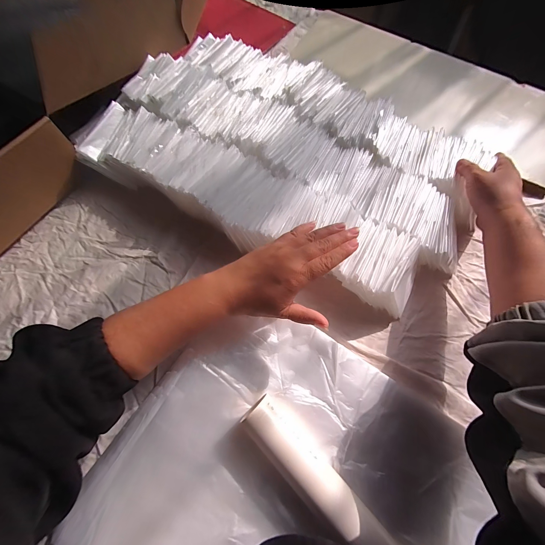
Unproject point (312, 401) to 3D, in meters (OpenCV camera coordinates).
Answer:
(0.046, 0.147, 0.293)

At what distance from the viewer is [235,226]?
0.31 meters

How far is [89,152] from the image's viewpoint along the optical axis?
34.1 cm

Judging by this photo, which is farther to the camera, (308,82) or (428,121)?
(428,121)

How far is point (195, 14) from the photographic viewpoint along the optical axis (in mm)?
395

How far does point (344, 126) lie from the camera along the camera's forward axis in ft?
1.18

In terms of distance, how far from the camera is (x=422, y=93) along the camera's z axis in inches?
19.03

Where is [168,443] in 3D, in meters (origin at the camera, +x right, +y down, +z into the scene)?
(-0.110, 0.180, 0.269)

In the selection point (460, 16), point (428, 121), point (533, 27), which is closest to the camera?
point (428, 121)

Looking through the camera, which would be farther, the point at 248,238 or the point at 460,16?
the point at 460,16

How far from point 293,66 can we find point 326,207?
0.24m

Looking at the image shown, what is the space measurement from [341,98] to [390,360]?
368mm

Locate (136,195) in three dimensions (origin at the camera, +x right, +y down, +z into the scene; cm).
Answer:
(-19.9, -11.3, 37.4)

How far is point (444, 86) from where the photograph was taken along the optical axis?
1.592ft

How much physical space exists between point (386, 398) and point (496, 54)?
175.1cm

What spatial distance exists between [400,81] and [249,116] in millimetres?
340

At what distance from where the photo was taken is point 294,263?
0.25m

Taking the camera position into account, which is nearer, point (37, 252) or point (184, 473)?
point (184, 473)

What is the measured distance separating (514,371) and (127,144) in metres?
0.49

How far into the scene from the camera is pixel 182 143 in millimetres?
336

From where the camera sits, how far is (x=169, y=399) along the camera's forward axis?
280 millimetres

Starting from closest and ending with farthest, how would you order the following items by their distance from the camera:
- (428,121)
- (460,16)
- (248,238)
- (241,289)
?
(241,289) → (248,238) → (428,121) → (460,16)

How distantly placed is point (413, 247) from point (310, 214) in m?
0.13
